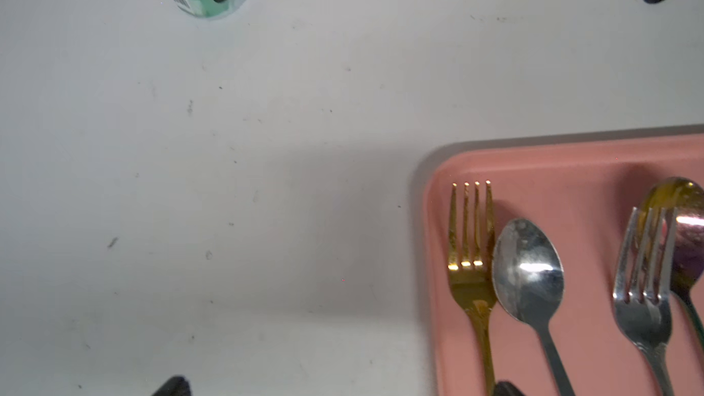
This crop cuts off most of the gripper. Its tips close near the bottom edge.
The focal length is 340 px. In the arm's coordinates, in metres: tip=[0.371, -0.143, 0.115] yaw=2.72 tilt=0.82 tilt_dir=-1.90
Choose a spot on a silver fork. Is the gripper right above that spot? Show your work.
Silver fork: pixel (642, 311)
Going straight down, the gripper lands at: (362, 361)
Gap right in the picture ≈ 0.149 m
Gap up in the picture ≈ 0.024 m
Picture right, in the arm's axes = (cos(yaw), sin(yaw)) = (cos(2.72), sin(2.72)) = (-0.912, 0.409)
Picture up, in the arm's axes = (-sin(yaw), cos(yaw)) = (-0.409, -0.912)
Move = gap right × picture right + gap up × picture up = 0.149 × (-0.912, 0.409) + 0.024 × (-0.409, -0.912) = (-0.146, 0.039) m
Target = tip + move = (0.371, -0.143) + (-0.146, 0.039) = (0.225, -0.104) m
Distance to move = √((-0.146)² + 0.039²) = 0.151 m
Lined up (within 0.02 m)? 0.151 ≥ 0.02, so no
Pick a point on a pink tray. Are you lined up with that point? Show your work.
Pink tray: pixel (578, 186)
Going straight down, the gripper lands at: (362, 361)
Gap right in the picture ≈ 0.132 m
Gap up in the picture ≈ 0.091 m
Picture right, in the arm's axes = (cos(yaw), sin(yaw)) = (cos(2.72), sin(2.72)) = (-0.912, 0.409)
Picture up, in the arm's axes = (-sin(yaw), cos(yaw)) = (-0.409, -0.912)
Move = gap right × picture right + gap up × picture up = 0.132 × (-0.912, 0.409) + 0.091 × (-0.409, -0.912) = (-0.158, -0.029) m
Target = tip + move = (0.371, -0.143) + (-0.158, -0.029) = (0.213, -0.172) m
Distance to move = √((-0.158)² + (-0.029)²) = 0.161 m
Lined up (within 0.02 m)? 0.161 ≥ 0.02, so no
